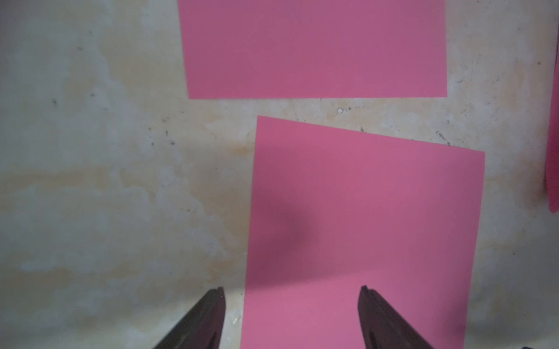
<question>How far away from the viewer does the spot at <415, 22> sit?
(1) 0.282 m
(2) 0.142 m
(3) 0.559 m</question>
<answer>2</answer>
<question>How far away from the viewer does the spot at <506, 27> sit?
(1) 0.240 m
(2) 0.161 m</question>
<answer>2</answer>
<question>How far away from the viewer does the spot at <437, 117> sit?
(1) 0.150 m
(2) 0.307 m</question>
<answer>1</answer>
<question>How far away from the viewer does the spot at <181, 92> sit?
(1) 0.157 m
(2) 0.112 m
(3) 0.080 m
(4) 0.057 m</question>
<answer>2</answer>
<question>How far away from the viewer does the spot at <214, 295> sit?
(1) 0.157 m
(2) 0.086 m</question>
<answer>2</answer>
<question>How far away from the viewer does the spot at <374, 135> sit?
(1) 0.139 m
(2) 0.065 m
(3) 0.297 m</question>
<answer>1</answer>
